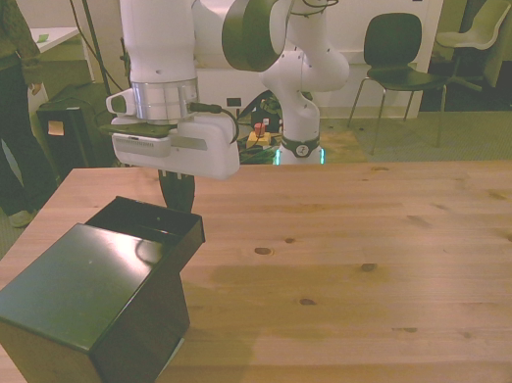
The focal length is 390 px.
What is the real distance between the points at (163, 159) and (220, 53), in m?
0.160
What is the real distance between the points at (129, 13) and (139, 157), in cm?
19.3
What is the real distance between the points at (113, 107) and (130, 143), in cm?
5.6
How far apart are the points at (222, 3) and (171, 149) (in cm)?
19.6
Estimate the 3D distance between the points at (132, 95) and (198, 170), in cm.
12.6
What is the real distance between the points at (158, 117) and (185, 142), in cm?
4.9
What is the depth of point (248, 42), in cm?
47.2
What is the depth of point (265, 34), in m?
0.472
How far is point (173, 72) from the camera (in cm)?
46.4
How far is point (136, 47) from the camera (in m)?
0.452
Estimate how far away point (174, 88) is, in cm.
46.9
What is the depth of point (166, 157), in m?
0.529
